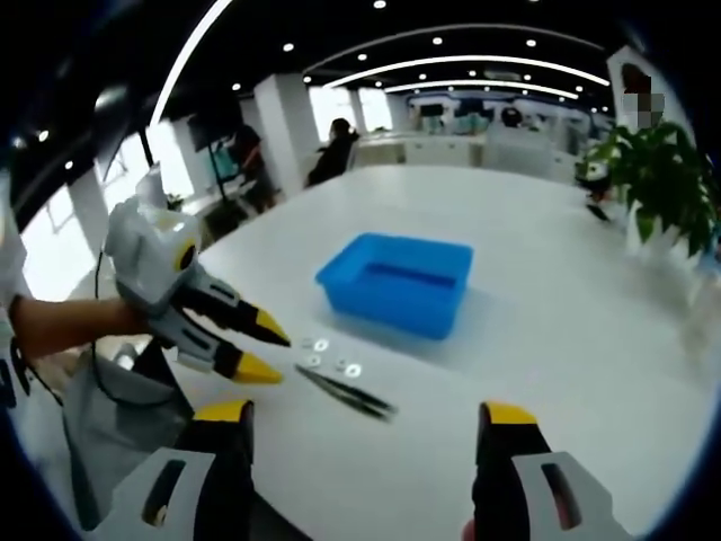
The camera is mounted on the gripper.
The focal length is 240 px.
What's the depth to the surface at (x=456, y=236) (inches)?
16.4 in
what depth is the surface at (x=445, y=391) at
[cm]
19.7 cm
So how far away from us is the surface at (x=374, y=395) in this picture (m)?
0.209 m
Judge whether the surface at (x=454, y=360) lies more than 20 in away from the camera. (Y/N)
N
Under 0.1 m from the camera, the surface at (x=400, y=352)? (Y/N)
N
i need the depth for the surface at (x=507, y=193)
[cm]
57.9 cm
